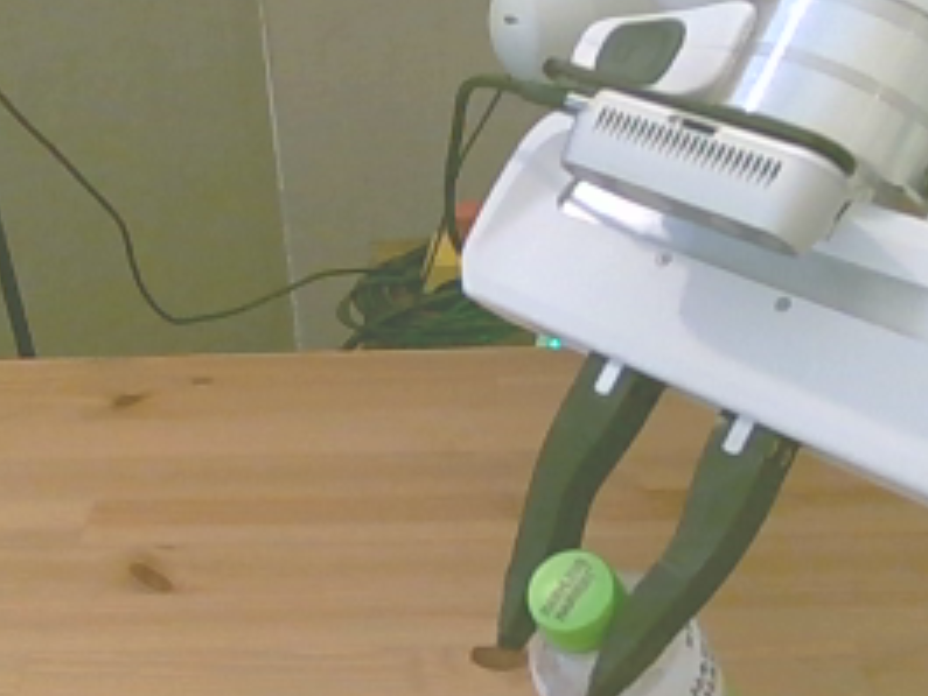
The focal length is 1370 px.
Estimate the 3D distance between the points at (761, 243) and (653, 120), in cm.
5.6
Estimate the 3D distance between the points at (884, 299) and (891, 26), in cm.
7.8
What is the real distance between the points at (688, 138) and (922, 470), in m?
0.135
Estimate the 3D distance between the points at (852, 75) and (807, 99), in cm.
1.4
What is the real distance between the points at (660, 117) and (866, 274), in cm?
8.9
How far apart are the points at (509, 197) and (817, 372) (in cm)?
13.2
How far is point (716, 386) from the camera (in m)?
0.418
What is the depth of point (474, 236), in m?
0.482
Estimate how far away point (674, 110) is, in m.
0.431
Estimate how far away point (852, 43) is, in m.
0.395
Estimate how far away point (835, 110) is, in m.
0.395
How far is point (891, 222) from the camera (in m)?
0.399
